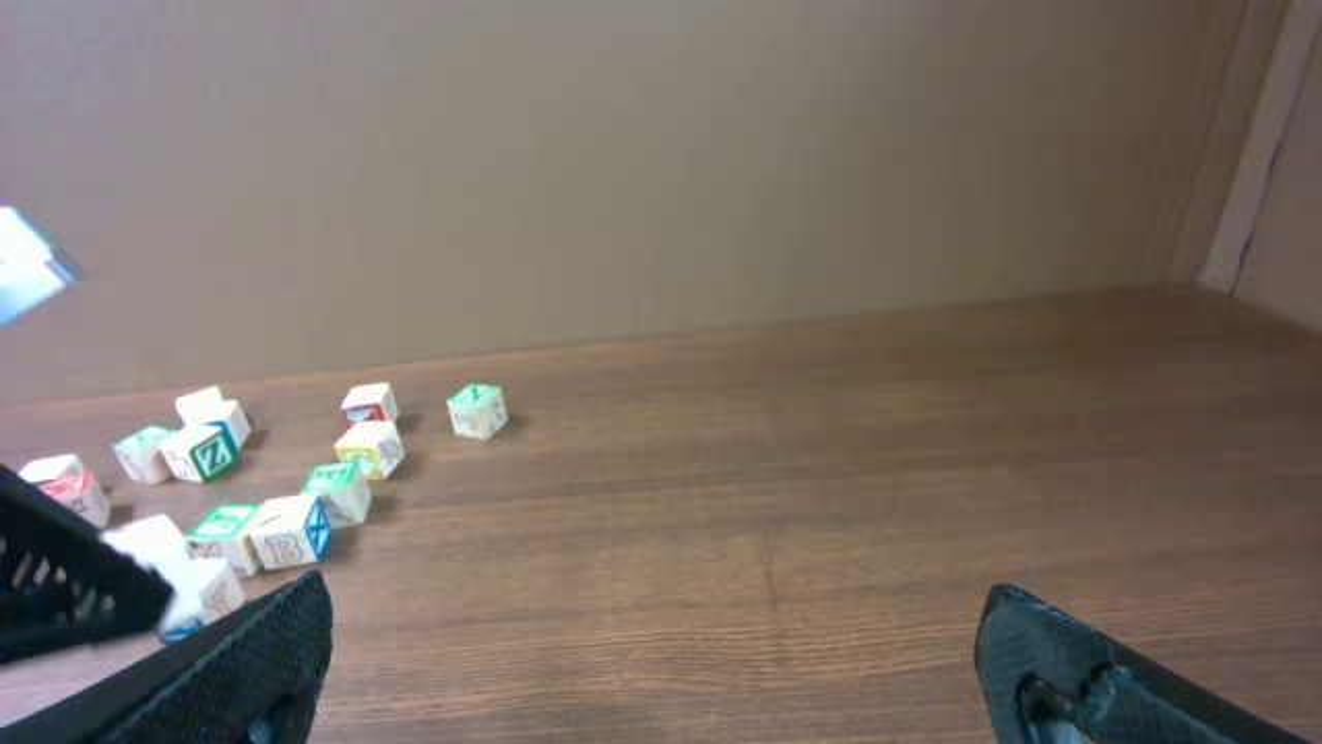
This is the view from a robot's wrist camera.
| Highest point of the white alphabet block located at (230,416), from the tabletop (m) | 0.029 |
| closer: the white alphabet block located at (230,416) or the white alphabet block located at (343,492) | white alphabet block located at (343,492) |
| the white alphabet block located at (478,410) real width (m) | 0.040 |
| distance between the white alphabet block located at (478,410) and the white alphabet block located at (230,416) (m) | 0.197 |
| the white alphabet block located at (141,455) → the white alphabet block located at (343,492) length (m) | 0.188 |
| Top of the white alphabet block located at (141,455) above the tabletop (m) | 0.029 |
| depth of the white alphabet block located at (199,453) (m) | 0.471 |
